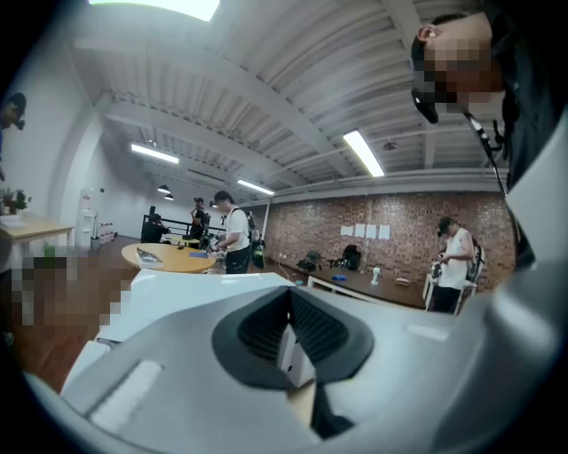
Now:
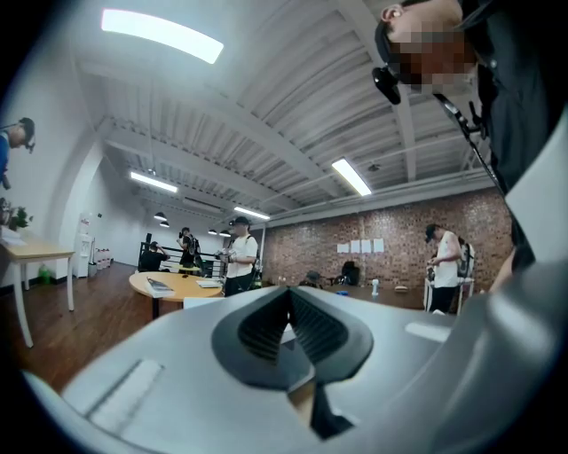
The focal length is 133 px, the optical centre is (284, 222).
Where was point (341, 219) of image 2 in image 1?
[348, 200]
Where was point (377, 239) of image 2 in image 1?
[384, 226]
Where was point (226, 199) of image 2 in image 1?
[231, 172]
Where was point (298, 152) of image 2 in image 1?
[307, 123]
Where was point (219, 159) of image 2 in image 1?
[222, 128]
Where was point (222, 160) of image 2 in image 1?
[225, 130]
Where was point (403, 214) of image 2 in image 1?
[414, 202]
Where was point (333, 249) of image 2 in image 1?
[336, 231]
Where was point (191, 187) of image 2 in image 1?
[194, 159]
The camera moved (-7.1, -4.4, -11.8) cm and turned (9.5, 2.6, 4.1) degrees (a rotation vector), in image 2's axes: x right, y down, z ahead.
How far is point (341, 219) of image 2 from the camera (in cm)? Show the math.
Match in image 1: (348, 200)
Lens distortion: small
Corrected for the turn = (348, 200) rotated by (-9.5, -2.6, -4.1) degrees = (339, 218)
Parallax in x = 339 - 341 = -2 px, too small to triangulate
Depth ≈ 336.2 cm
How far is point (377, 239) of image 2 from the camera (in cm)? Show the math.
Match in image 1: (384, 226)
Lens distortion: too large to triangulate
Depth ≈ 259.2 cm
